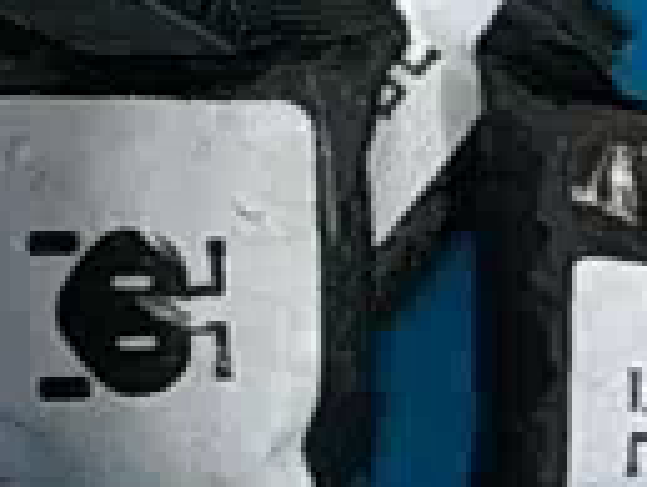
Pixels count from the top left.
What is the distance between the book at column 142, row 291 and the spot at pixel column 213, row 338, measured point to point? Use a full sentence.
I don't see any book in this image.
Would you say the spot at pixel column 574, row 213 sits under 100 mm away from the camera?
No
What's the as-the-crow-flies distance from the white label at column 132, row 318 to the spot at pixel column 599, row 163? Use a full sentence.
Measured point to point, the white label at column 132, row 318 and the spot at pixel column 599, row 163 are 96 mm apart.
